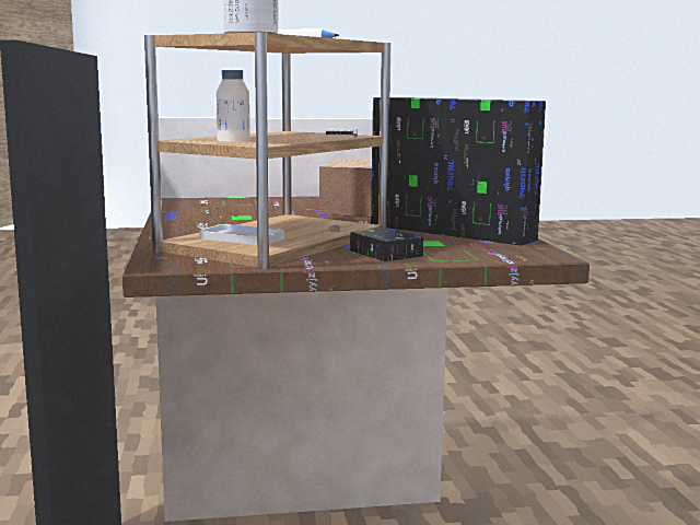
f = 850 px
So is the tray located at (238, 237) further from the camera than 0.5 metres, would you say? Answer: Yes.
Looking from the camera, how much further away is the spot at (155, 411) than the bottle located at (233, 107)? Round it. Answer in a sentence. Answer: The front-to-back separation from the bottle located at (233, 107) back to the spot at (155, 411) is 1.4 metres.
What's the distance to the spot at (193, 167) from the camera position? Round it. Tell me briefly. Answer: The depth at the spot at (193, 167) is 1.8 metres.
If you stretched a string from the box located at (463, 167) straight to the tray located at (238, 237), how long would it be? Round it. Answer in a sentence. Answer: The segment joining the box located at (463, 167) and the tray located at (238, 237) has a length of 0.4 metres.
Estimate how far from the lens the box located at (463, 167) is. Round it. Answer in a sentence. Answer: The distance between the lens and the box located at (463, 167) is 1.3 metres.
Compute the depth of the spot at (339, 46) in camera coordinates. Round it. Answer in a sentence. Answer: In camera coordinates, the spot at (339, 46) has a depth of 1.2 metres.
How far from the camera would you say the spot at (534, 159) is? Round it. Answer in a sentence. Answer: From where the picture was taken, the spot at (534, 159) is about 1.3 metres away.
